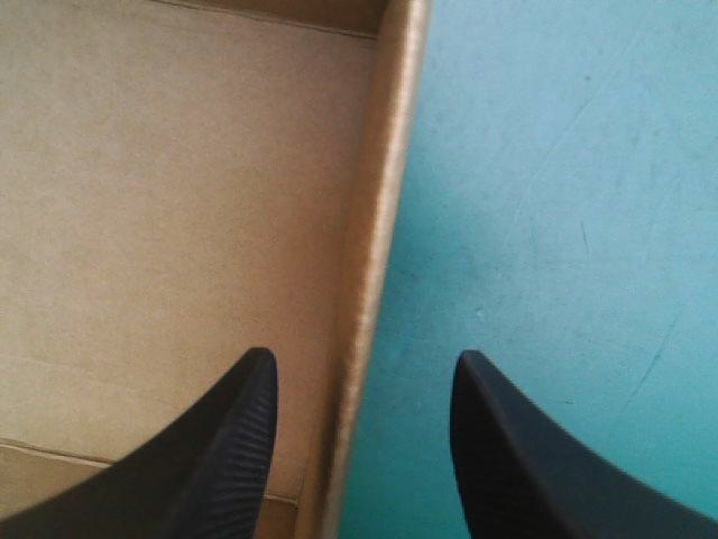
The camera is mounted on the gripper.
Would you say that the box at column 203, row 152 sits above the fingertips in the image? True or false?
True

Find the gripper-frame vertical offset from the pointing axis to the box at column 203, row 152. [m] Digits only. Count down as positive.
-0.034

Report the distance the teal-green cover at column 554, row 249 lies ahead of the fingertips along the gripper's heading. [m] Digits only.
0.082

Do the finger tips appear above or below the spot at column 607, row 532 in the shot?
Above

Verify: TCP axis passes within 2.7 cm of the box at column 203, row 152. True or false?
False

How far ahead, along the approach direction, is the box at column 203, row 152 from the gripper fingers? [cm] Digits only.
9.4

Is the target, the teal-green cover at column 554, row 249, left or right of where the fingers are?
right

